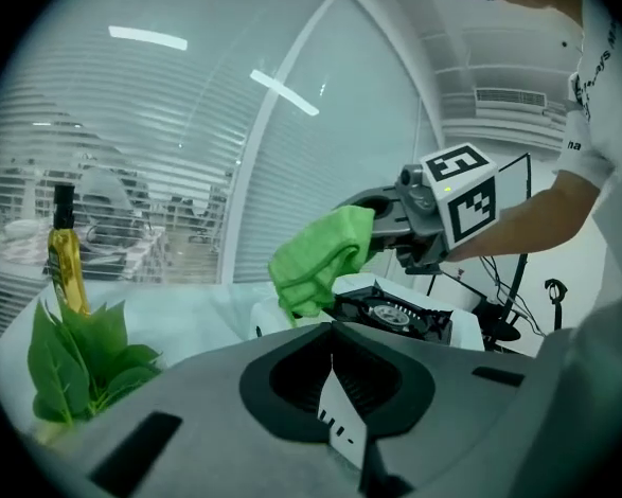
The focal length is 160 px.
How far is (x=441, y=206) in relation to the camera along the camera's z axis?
3.92 inches

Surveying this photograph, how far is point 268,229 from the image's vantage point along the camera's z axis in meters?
0.496

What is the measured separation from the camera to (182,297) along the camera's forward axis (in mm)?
296

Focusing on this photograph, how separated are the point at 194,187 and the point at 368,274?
0.831 metres

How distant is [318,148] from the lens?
1.666 feet

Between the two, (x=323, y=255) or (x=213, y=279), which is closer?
(x=323, y=255)

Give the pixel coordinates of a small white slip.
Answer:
(341, 416)

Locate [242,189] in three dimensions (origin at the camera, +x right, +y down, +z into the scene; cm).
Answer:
(-17.9, -15.3, 38.4)

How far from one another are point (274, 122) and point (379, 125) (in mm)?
606

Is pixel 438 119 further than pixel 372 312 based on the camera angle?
Yes

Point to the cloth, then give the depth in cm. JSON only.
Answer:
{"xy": [321, 253], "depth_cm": 14.0}

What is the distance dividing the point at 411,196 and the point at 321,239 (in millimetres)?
104

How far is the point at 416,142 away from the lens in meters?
0.974

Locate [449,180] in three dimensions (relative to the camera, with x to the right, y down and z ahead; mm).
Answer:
(115, -57, 99)

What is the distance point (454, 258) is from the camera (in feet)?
0.486

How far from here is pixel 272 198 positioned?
1.549 feet

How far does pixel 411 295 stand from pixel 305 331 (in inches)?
26.72

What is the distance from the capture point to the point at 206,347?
7.95 inches

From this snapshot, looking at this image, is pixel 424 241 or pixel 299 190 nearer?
pixel 424 241
